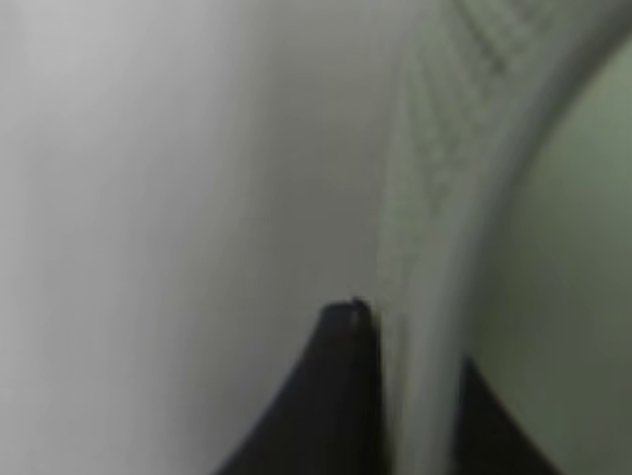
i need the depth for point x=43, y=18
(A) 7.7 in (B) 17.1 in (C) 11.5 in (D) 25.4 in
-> (A)
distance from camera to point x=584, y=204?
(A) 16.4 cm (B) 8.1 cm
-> (A)
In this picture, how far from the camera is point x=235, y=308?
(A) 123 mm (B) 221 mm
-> (B)
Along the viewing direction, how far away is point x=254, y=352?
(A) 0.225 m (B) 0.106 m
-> (A)
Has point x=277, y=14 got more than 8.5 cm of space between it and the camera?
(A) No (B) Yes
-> (B)
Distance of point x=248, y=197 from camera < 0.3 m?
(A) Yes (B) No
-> (A)
